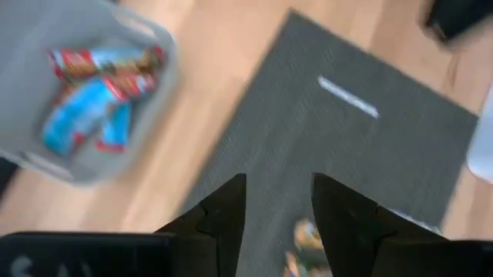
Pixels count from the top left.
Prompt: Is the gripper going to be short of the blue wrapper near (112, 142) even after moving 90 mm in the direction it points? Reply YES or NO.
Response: YES

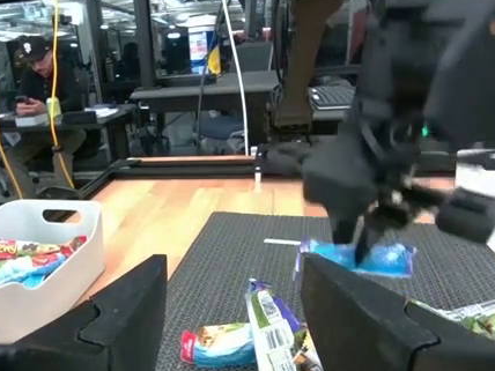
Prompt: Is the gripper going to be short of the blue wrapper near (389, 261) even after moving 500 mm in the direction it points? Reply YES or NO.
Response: NO

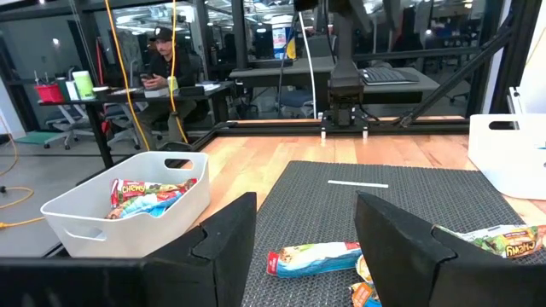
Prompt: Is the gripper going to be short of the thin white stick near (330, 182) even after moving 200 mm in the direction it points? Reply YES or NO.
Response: YES

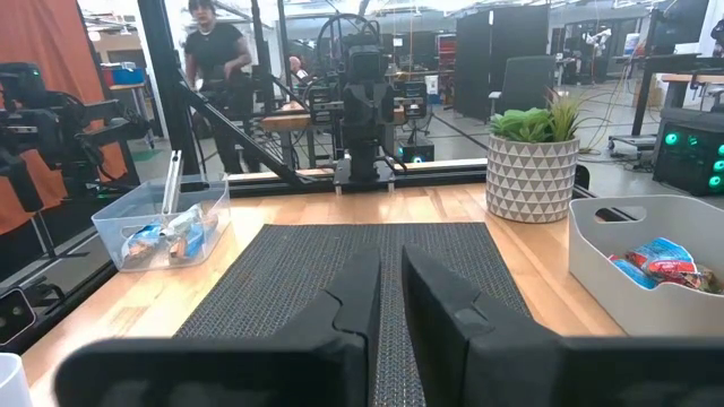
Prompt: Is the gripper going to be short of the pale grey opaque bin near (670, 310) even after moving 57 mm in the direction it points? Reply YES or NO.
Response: YES

